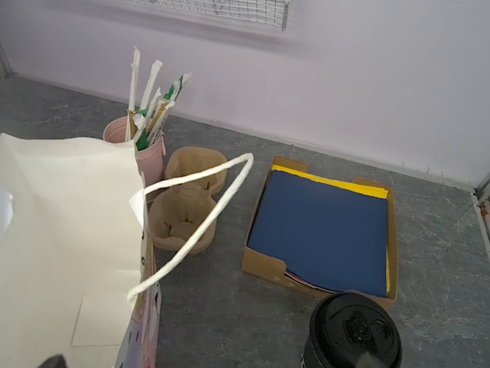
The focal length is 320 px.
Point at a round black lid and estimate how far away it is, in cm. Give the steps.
Position in the image: (352, 327)
Edges: (316, 345), (394, 325)
Size in pixels = √((394 - 316)² + (345 - 325)²) = 81 px
Real size ≈ 8.1 cm
Depth = focal length × real size / size in pixels = 320 × 8.1 / 81 = 32.0 cm
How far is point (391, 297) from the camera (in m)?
0.428
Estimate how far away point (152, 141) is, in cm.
50.2
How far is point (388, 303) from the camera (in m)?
0.419
